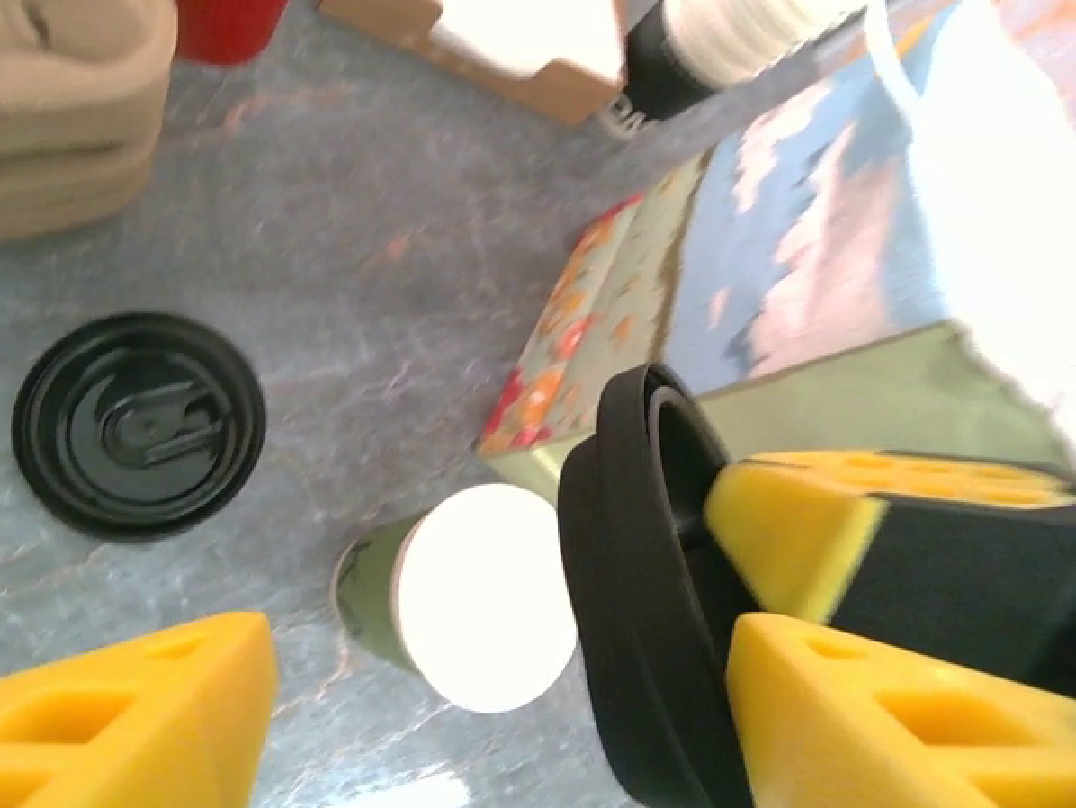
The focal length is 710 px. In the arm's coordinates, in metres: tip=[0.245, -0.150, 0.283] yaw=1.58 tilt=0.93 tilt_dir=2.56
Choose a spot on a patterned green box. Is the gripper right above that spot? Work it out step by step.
Patterned green box: pixel (627, 310)
Where the gripper would land: (137, 604)
Error right in the image ~ 0.202 m
Error up in the image ~ 0.145 m
Image right, in the arm's axes = (cos(yaw), sin(yaw)) = (cos(1.58), sin(1.58)) = (-0.009, 1.000)
Image up, in the arm's axes = (-sin(yaw), cos(yaw)) = (-1.000, -0.009)
Move = error right * image right + error up * image up = 0.202 * (-0.009, 1.000) + 0.145 * (-1.000, -0.009) = (-0.147, 0.201) m
Target = tip + move = (0.245, -0.150) + (-0.147, 0.201) = (0.098, 0.051) m
Length of the move = sqrt((-0.147)**2 + 0.201**2) = 0.249 m
Lined up (within 0.02 m)? 0.249 >= 0.02, so no
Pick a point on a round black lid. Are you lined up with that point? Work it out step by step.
Round black lid: pixel (636, 634)
Where the gripper would land: (137, 604)
Error right in the image ~ 0.029 m
Error up in the image ~ 0.000 m
Image right, in the arm's axes = (cos(yaw), sin(yaw)) = (cos(1.58), sin(1.58)) = (-0.009, 1.000)
Image up, in the arm's axes = (-sin(yaw), cos(yaw)) = (-1.000, -0.009)
Move = error right * image right + error up * image up = 0.029 * (-0.009, 1.000) + 0.000 * (-1.000, -0.009) = (0.000, 0.029) m
Target = tip + move = (0.245, -0.150) + (0.000, 0.029) = (0.245, -0.121) m
Length of the move = sqrt(0.000**2 + 0.029**2) = 0.029 m
Lined up (within 0.02 m)? 0.029 >= 0.02, so no
